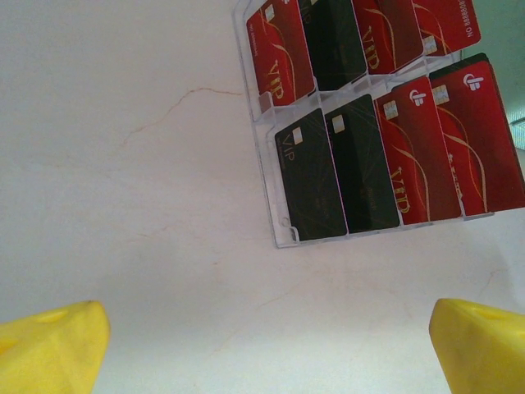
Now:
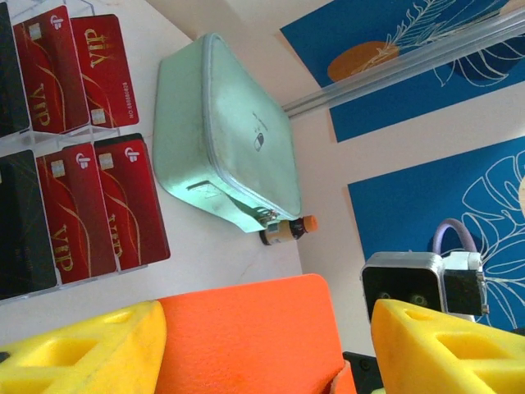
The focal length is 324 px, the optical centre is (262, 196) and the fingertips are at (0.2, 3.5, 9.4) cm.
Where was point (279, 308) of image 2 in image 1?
out of view
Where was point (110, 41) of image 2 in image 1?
out of view
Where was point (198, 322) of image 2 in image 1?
out of view
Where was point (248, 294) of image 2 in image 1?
out of view
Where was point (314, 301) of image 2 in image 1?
out of view
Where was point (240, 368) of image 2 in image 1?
out of view
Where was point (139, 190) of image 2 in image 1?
[484, 123]
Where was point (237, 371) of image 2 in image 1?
out of view
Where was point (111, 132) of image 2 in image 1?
[445, 60]
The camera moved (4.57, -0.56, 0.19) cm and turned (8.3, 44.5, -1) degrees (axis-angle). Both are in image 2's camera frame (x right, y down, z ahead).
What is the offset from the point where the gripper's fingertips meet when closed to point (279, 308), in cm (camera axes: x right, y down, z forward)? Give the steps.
In image 1: out of view, so can't triangulate
Depth by eye ≈ 10.8 cm
Right of the camera = (x - centre x) · depth / focal length = (279 - 262) · 10.8 / 324 = 0.6 cm
Down from the camera = (y - centre y) · depth / focal length = (308 - 196) · 10.8 / 324 = 3.7 cm
Offset = (right, down, depth) - fingertips = (0.6, 3.7, 10.8) - (0.2, 3.5, 9.4) = (0.4, 0.2, 1.4) cm
Between the fingers? maybe
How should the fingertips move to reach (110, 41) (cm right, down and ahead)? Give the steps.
In image 1: out of view, so can't triangulate
Depth by eye ≈ 23.4 cm
Right of the camera ≈ -11.2 cm
Down from the camera ≈ -11.4 cm
Offset = (right, down, depth) - fingertips = (-11.2, -11.4, 23.4) - (0.2, 3.5, 9.4) = (-11.4, -14.9, 14.0) cm
Between the fingers? no
